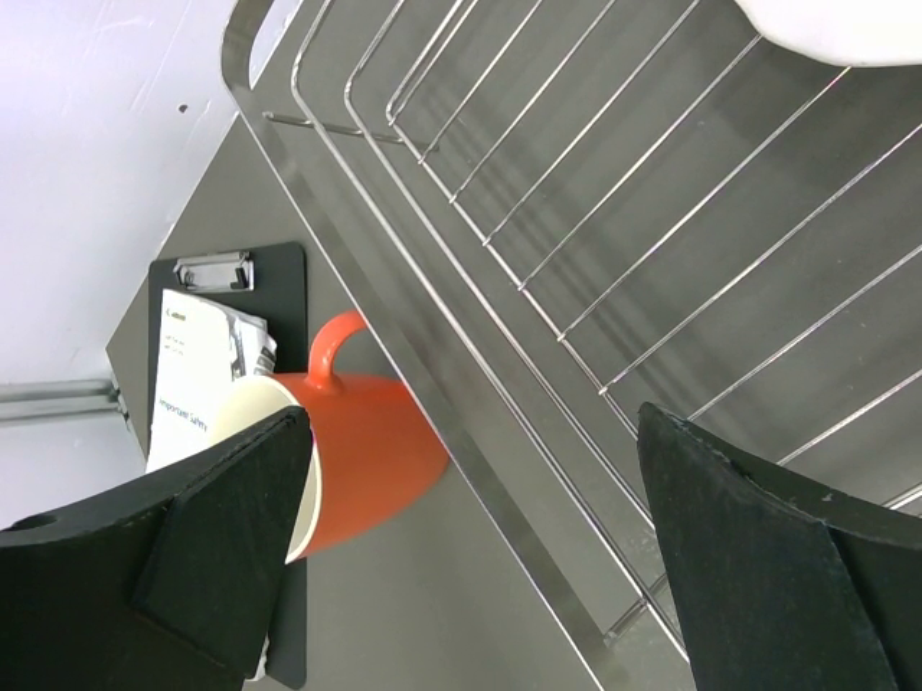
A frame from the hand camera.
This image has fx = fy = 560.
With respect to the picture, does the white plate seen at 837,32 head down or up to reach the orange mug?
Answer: down
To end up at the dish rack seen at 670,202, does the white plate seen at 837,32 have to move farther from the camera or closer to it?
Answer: farther
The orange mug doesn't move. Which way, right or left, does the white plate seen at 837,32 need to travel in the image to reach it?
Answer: left
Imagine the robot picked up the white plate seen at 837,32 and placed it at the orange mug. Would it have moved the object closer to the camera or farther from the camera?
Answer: farther
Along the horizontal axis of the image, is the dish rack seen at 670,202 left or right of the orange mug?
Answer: right
